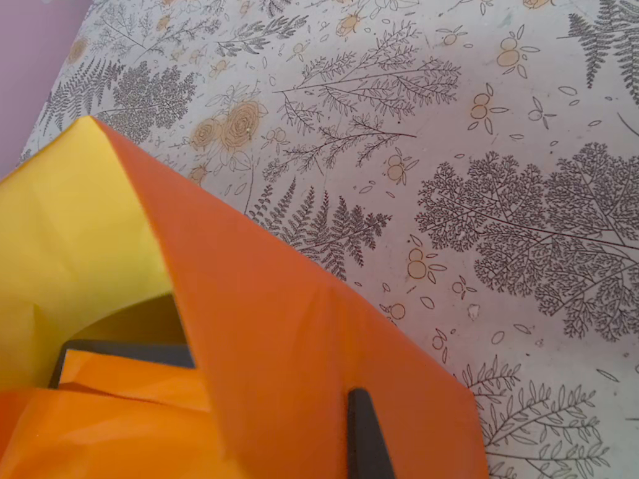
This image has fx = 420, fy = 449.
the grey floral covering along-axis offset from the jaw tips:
7 in.
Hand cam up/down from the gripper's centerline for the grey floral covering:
Up.
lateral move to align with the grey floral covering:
5 in to the right.
